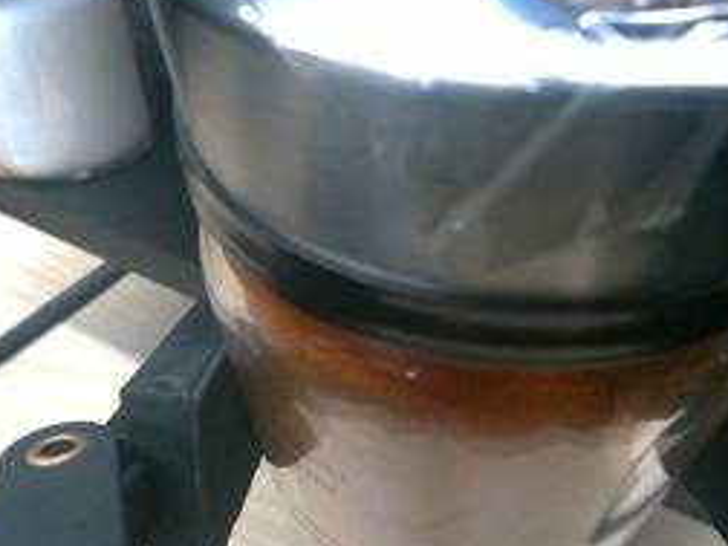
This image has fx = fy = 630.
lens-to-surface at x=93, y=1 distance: 16.8 cm
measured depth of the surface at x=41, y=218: 18.4 cm
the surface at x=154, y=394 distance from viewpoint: 7.0 cm
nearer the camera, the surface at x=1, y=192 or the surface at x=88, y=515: The surface at x=88, y=515
